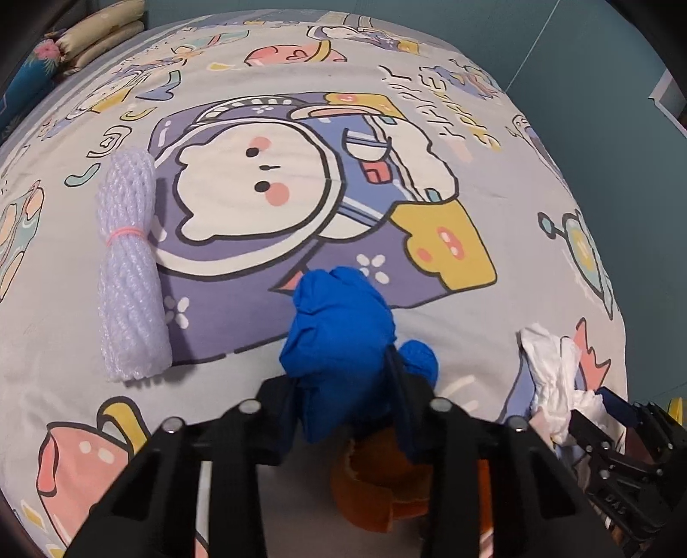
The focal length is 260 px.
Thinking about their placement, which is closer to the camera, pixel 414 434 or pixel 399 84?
pixel 414 434

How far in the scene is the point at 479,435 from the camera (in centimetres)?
6.7

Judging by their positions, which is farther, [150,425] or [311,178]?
[311,178]

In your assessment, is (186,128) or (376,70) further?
(376,70)

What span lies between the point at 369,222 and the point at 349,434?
0.400 ft

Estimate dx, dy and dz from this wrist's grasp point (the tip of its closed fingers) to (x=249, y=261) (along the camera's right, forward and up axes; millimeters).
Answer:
(-51, 7, 52)

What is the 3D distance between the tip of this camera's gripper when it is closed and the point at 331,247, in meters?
0.063

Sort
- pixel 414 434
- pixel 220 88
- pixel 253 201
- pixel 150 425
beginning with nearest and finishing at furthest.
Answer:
pixel 414 434, pixel 150 425, pixel 253 201, pixel 220 88

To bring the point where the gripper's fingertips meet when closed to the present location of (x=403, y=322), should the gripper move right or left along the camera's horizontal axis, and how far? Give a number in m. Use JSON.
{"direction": "right", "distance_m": 0.033}

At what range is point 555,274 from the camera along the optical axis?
182mm

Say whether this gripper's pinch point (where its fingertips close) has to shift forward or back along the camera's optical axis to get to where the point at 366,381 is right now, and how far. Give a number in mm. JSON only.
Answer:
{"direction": "back", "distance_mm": 34}

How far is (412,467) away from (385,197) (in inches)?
6.35

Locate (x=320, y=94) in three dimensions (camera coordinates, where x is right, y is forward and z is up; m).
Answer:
(-0.024, 0.223, 0.210)

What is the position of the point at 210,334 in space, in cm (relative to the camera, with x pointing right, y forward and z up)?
(-6.6, 11.9, -2.1)

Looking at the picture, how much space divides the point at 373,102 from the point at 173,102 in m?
0.227

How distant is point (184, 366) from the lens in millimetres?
109

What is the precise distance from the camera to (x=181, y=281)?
0.413ft

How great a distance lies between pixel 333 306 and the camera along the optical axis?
101 millimetres

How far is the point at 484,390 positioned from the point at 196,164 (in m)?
0.249

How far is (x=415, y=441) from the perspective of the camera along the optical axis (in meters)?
0.065

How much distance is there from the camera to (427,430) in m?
0.068

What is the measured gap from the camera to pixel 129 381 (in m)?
0.098

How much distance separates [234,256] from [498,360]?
0.170m

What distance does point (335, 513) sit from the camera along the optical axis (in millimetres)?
93

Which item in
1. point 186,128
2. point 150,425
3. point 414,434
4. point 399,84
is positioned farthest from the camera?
point 399,84

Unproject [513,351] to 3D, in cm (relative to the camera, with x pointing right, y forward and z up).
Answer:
(11.2, 14.5, -4.0)

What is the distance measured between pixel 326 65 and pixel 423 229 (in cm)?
29.8
